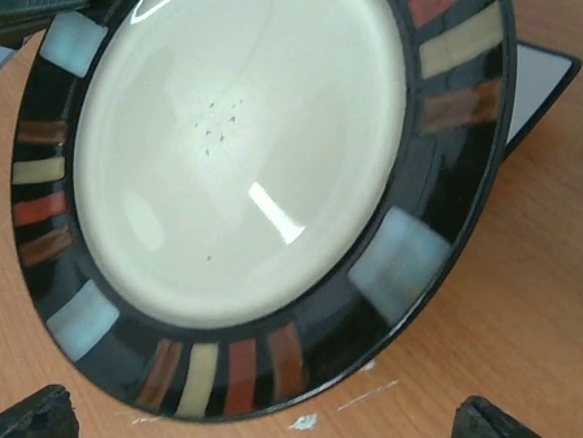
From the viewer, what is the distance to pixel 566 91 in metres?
0.25

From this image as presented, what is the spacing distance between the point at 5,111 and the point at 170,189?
1.001ft

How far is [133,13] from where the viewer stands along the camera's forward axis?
237 millimetres

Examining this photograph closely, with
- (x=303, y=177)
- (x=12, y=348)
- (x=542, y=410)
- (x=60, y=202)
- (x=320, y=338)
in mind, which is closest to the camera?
(x=320, y=338)

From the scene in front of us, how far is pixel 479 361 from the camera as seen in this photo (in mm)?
212

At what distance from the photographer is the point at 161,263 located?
19.8 centimetres

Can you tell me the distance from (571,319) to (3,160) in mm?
403

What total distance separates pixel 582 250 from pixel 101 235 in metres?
0.20

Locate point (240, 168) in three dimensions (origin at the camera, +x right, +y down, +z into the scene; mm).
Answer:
(-19, -19, 192)

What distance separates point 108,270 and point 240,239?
0.217 feet

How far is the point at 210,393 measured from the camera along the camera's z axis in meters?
0.16

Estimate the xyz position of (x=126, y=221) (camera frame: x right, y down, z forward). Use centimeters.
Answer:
(-7.0, 0.1, 21.2)

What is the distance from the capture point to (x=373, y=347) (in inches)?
5.24

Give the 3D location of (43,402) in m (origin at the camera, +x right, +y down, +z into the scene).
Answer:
(-0.040, 0.030, 0.079)

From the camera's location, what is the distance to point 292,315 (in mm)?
160

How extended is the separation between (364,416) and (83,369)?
0.12 metres

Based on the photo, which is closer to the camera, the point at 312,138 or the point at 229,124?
the point at 312,138

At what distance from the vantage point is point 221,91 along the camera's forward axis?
0.20 meters

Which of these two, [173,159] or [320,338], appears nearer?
[320,338]

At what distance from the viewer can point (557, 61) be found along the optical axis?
22.2 cm

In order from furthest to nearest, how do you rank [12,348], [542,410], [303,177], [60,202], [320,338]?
[12,348] → [60,202] → [542,410] → [303,177] → [320,338]

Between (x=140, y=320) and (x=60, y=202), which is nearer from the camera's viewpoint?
(x=140, y=320)

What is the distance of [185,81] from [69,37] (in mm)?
76
